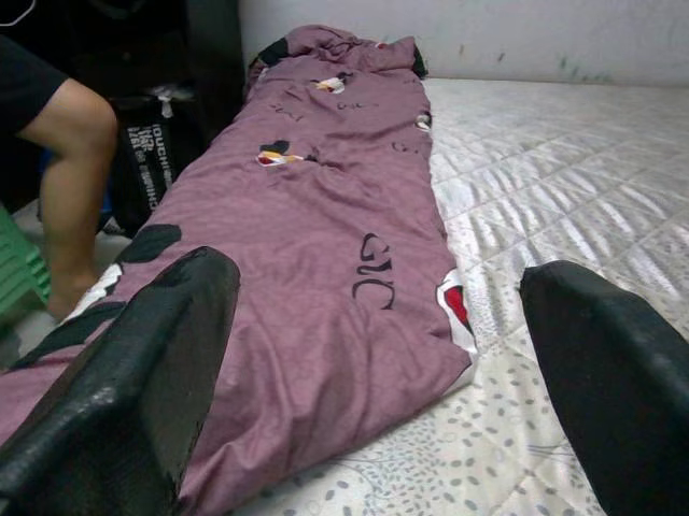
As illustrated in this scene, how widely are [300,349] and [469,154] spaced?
0.643m

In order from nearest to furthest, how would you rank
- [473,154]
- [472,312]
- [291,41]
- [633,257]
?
[472,312]
[633,257]
[473,154]
[291,41]

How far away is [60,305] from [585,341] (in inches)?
44.44

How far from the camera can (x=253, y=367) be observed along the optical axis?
0.300 metres

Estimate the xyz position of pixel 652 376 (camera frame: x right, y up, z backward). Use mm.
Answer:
(43, -17, -60)

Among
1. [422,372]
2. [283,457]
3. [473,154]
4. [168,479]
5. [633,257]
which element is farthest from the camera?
[473,154]

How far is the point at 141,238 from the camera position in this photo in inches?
22.73

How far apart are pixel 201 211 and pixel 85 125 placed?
0.420m

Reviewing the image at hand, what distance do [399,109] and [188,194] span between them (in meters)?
0.522

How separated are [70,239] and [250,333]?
0.790 m

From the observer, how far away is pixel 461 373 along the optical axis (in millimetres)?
381

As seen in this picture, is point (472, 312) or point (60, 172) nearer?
point (472, 312)

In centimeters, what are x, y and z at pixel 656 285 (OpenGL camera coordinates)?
(36.4, -3.6, -50.9)

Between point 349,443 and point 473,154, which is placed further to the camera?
point 473,154

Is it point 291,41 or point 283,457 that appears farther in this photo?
point 291,41

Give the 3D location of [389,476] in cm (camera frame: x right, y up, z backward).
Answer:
(3.4, -16.3, -32.0)

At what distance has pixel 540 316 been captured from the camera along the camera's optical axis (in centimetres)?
9.5

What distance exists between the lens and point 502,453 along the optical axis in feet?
1.105

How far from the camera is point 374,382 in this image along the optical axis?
35.0cm

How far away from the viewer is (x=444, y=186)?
0.728 m

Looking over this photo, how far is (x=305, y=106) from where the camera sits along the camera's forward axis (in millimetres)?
984

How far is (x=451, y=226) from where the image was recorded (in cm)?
62.1

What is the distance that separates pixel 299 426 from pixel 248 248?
28.4 centimetres
